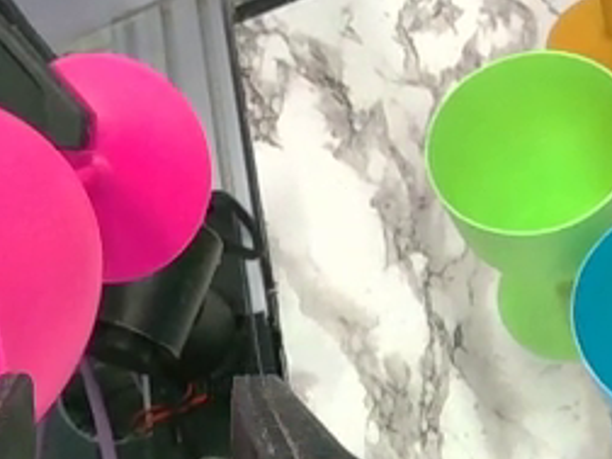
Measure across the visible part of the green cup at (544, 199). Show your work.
Real span ≈ 7.9 cm
Edge pixels: (427, 153), (610, 225)
Span in the image = √((610 − 427)² + (225 − 153)²) = 197 px
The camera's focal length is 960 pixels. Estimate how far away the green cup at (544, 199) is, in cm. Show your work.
Distance = focal length × real span ÷ span in the image = 960 × 7.9 ÷ 197 = 38.5 cm
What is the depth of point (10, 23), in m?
0.304
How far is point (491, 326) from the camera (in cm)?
52.6
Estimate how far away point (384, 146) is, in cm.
60.2
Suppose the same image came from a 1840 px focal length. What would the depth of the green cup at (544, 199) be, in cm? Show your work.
Distance = focal length × real span ÷ span in the image = 1840 × 7.9 ÷ 197 = 73.8 cm
